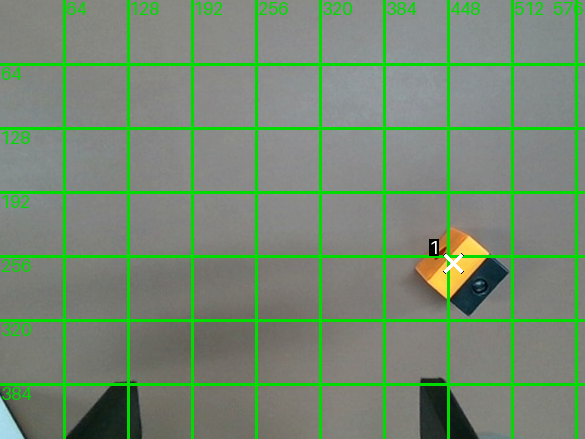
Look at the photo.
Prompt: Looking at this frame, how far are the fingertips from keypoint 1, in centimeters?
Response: 41.6 cm

